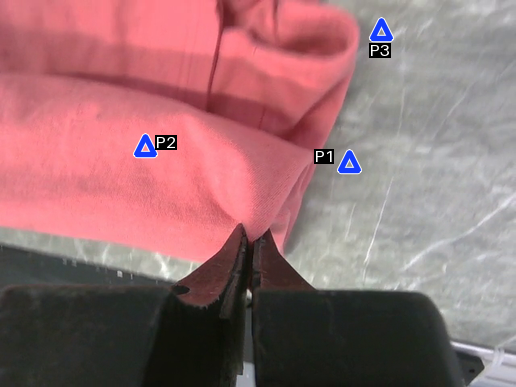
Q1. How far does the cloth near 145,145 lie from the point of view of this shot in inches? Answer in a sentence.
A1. Looking through the camera, the cloth near 145,145 is about 6.1 inches away.

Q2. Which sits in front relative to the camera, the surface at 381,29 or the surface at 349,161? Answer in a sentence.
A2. Comparing the surface at 381,29 and the surface at 349,161, the smaller distance from the camera belongs to the surface at 381,29.

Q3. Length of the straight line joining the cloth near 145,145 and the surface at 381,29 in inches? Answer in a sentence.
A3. The estimated distance from the surface at 381,29 to the cloth near 145,145 is 6.0 inches.

